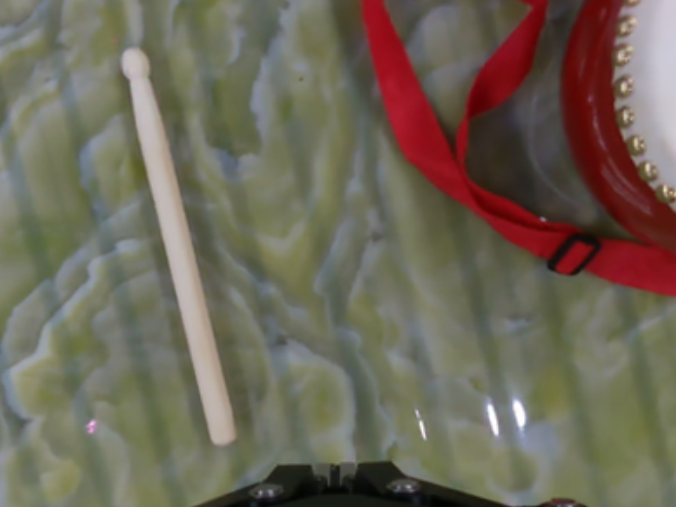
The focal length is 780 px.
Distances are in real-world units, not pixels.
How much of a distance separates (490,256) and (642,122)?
0.440 ft

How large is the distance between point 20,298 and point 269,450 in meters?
0.171

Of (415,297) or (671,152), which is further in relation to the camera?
(415,297)

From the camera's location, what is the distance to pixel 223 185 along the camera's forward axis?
0.456 metres

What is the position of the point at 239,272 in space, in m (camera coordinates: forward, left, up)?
(0.458, 0.057, -0.011)

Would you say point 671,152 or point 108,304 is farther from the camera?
point 108,304

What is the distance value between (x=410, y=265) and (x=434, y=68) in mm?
112

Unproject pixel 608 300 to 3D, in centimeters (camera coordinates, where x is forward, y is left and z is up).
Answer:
(44.9, -15.5, -2.7)

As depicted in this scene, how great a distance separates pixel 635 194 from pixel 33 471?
0.369m

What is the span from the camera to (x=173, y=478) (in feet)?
1.520

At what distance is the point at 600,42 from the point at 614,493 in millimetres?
255

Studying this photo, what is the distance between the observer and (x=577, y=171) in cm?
44.6

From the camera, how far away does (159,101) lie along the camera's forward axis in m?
0.455

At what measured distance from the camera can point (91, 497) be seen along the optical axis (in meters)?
0.465

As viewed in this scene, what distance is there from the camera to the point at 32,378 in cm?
46.4

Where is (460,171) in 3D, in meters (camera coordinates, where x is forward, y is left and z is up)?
(0.425, -0.066, 0.044)

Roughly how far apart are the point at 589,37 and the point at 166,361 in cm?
28.8

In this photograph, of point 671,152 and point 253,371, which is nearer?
point 671,152

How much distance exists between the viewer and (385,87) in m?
0.439

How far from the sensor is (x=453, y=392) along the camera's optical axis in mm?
455

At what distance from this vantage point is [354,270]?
455mm
